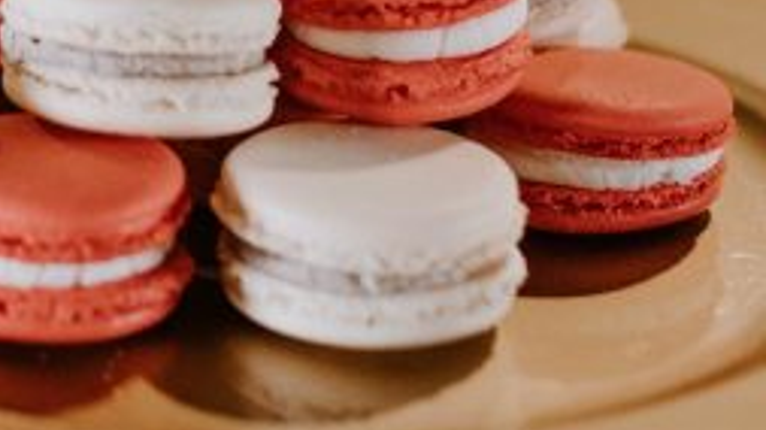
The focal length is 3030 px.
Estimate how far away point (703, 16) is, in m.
0.583
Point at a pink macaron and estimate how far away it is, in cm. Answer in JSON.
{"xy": [43, 231], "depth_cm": 44.9}
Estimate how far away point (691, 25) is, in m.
0.579
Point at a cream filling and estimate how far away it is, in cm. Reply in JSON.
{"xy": [364, 274], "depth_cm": 45.0}
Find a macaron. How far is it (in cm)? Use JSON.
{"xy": [367, 234], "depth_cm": 45.0}
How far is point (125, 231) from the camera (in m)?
0.452
